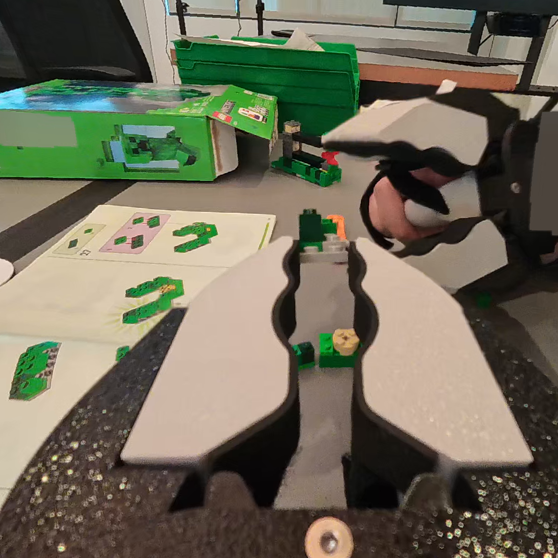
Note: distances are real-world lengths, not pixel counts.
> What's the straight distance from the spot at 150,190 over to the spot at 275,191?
13.9 centimeters
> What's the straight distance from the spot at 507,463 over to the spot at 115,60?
160.7 centimeters
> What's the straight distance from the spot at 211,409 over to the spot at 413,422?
3.6 centimeters
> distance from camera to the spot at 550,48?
328.5 centimeters
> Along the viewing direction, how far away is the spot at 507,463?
6.0 centimeters
